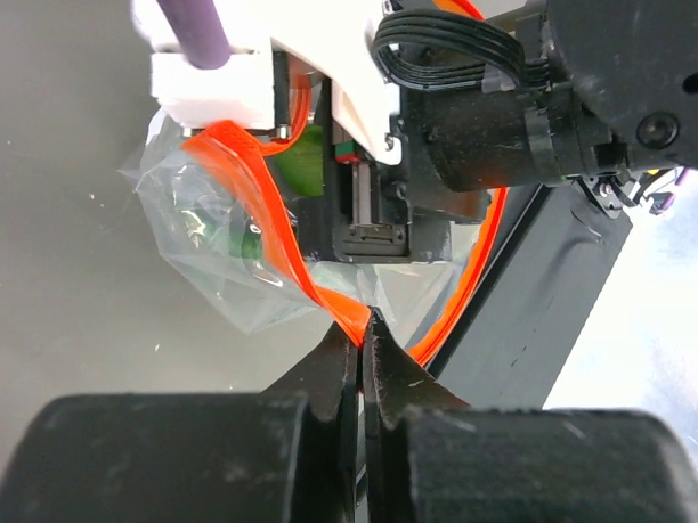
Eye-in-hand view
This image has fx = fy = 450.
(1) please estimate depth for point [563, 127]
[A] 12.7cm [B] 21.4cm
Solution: [A]
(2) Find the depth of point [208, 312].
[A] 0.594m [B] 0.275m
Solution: [B]
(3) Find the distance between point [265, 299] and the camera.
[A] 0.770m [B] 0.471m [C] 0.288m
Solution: [C]
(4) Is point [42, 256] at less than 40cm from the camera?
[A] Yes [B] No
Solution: [A]
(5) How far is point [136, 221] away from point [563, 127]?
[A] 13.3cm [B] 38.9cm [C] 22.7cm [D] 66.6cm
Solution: [C]
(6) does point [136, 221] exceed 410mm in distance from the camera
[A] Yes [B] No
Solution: [B]
